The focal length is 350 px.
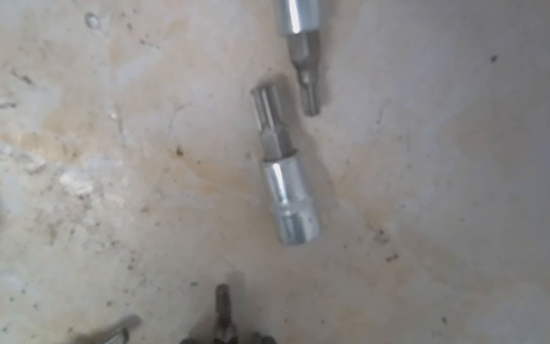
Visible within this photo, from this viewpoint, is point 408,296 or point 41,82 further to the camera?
point 408,296

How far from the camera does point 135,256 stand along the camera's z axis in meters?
0.086

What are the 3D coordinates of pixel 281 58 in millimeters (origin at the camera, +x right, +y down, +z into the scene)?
(1, -23, 75)

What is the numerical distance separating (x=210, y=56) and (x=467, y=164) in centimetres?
6.3

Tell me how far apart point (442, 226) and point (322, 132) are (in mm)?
37

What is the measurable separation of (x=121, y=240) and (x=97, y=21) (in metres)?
0.048

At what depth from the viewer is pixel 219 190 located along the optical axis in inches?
3.26

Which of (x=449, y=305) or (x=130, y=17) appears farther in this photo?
(x=449, y=305)

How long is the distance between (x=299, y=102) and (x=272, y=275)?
0.132 ft

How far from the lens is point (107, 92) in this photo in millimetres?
73

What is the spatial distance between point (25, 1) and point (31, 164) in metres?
0.034

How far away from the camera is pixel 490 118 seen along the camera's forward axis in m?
0.085

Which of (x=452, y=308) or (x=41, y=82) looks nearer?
(x=41, y=82)

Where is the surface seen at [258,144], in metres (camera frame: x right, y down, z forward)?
(-0.004, -0.006, 0.081)

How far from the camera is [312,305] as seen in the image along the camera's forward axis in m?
0.095

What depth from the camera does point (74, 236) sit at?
8.2 centimetres

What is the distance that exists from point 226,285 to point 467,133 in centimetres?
6.6

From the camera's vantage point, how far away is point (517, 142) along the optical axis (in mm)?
88

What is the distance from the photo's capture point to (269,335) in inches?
3.76

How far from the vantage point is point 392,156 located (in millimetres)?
85

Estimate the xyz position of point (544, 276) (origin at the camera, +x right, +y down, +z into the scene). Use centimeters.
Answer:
(6.6, 2.3, 10.0)
